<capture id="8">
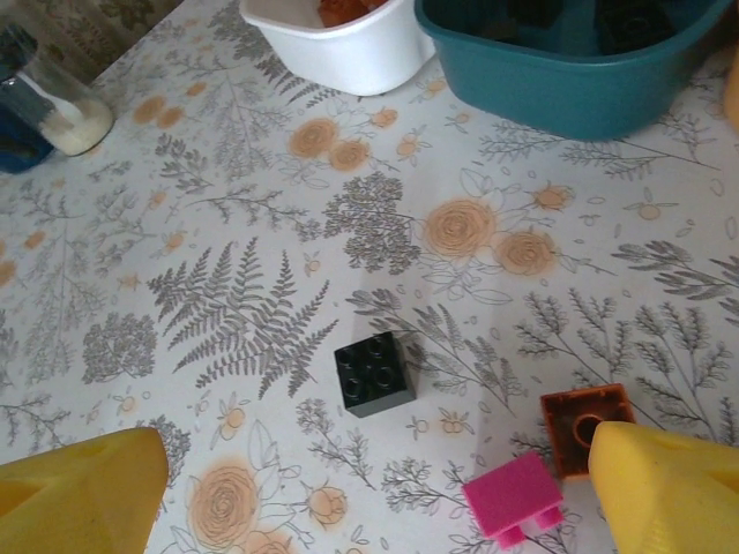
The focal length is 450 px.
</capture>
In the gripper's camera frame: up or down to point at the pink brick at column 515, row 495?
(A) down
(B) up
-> A
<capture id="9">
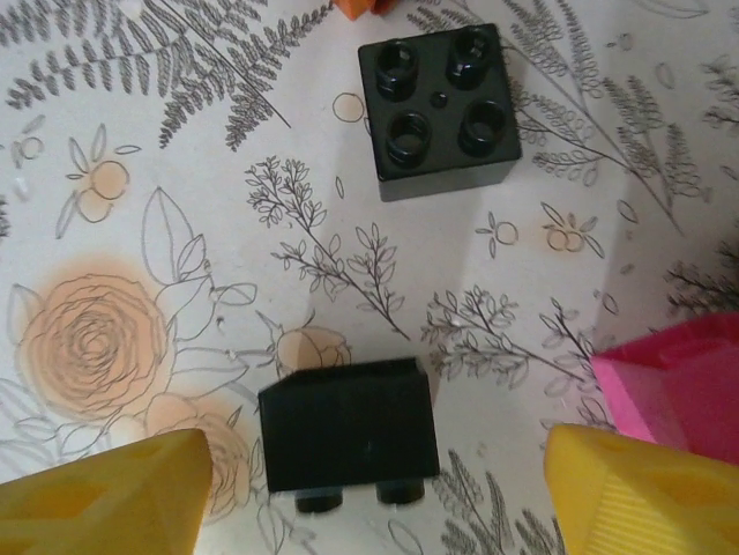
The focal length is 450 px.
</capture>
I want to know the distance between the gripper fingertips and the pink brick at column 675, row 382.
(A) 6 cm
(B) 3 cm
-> A
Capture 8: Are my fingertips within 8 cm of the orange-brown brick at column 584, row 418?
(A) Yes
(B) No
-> B
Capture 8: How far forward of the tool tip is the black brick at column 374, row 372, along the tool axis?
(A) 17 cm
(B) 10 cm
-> B
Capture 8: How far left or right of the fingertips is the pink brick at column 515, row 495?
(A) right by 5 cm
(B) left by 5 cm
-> A
